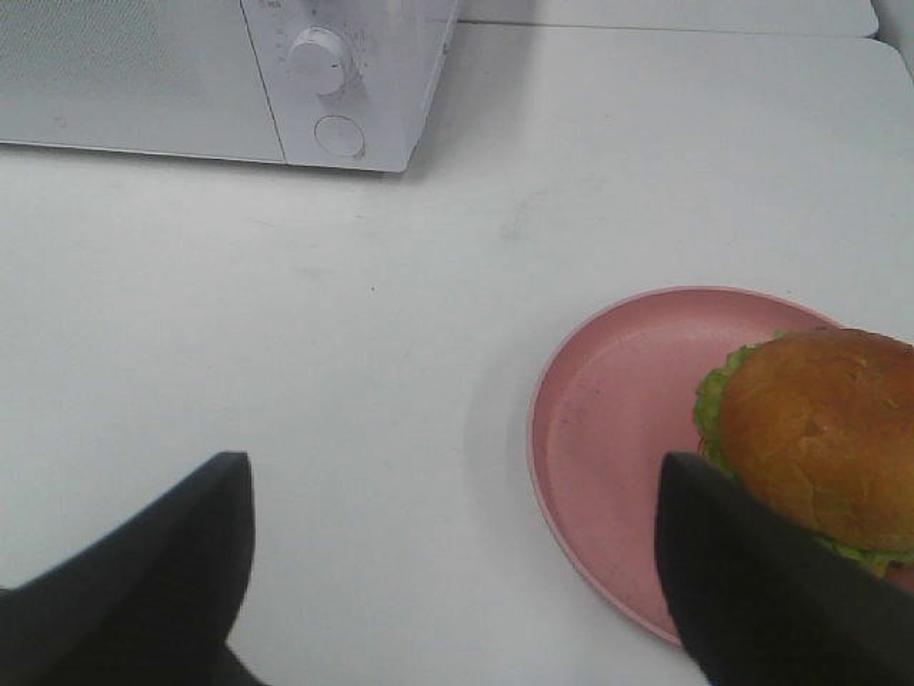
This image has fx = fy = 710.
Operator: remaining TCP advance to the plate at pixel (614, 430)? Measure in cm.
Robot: Approx. 23.9 cm.
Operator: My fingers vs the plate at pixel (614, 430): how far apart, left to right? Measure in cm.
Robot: Estimate: 9.1 cm to the right.
